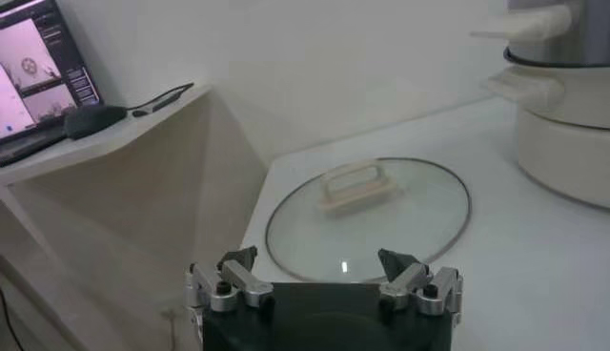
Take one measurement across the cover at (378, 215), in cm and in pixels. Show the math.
Actual span ≈ 27.5 cm
Edges: (271, 260), (462, 181)
Span in the image = √((462 − 271)² + (260 − 181)²) = 207 px
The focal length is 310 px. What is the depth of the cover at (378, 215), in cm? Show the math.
Distance from the camera = focal length × actual span / span in the image = 310 × 27.5 / 207 = 41.2 cm
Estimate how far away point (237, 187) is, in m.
0.782
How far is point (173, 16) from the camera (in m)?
0.611
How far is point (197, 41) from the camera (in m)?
0.630
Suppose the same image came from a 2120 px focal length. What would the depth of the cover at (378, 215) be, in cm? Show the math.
Distance from the camera = focal length × actual span / span in the image = 2120 × 27.5 / 207 = 281.6 cm
